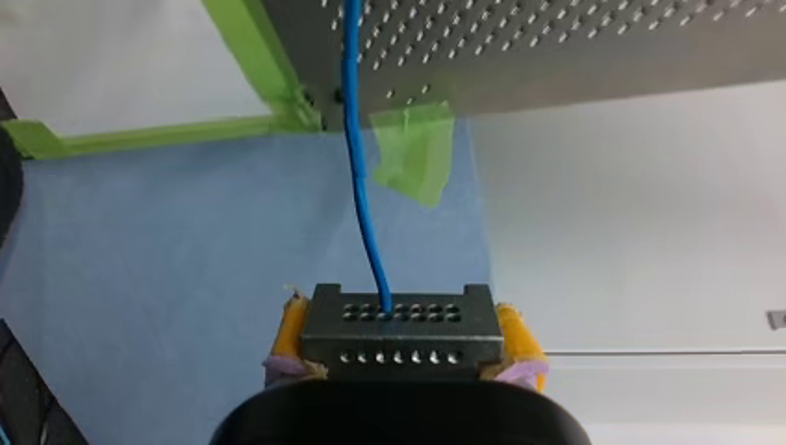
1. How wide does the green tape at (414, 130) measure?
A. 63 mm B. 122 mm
A
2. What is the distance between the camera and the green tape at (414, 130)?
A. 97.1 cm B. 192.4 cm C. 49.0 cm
C
